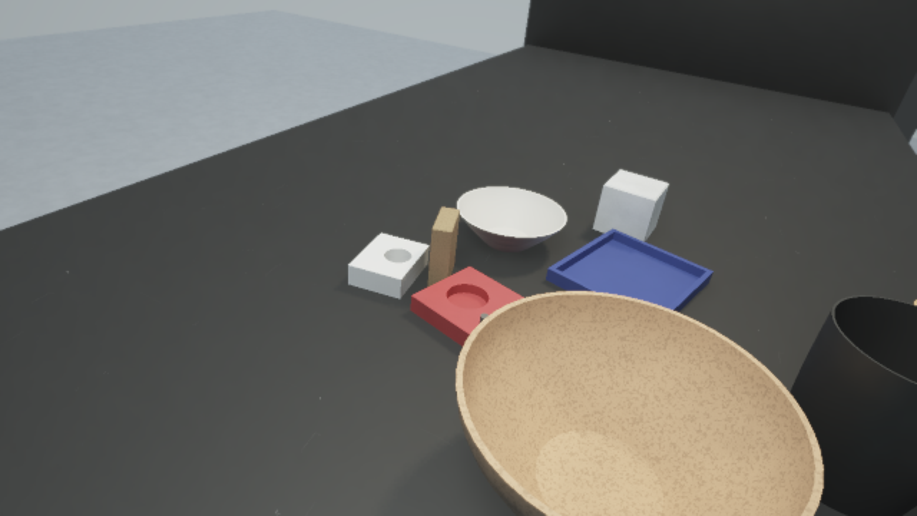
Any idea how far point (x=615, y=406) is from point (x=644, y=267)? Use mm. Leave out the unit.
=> 216
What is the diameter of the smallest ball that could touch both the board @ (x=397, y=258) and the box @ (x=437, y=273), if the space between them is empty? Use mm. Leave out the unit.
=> 8
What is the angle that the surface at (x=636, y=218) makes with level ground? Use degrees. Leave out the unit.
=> 90
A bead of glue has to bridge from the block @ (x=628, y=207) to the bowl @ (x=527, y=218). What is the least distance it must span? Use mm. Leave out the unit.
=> 49
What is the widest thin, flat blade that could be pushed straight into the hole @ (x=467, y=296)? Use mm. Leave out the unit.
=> 35
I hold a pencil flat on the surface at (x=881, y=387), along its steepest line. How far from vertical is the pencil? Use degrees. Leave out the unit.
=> 0
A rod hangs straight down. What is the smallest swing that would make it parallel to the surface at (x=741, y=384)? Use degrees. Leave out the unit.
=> 20
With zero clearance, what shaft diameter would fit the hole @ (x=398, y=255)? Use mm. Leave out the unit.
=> 24
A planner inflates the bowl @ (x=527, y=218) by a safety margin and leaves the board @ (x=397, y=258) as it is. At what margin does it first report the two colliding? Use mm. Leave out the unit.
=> 44
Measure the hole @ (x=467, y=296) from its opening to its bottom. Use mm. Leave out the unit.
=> 9
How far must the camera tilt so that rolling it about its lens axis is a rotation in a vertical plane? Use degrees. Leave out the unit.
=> 31
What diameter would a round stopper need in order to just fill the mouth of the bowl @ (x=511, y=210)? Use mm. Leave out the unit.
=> 104
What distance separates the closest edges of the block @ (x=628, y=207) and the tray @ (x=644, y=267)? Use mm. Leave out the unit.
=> 5
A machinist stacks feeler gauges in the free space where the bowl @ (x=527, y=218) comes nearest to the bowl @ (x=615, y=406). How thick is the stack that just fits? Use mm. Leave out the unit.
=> 147
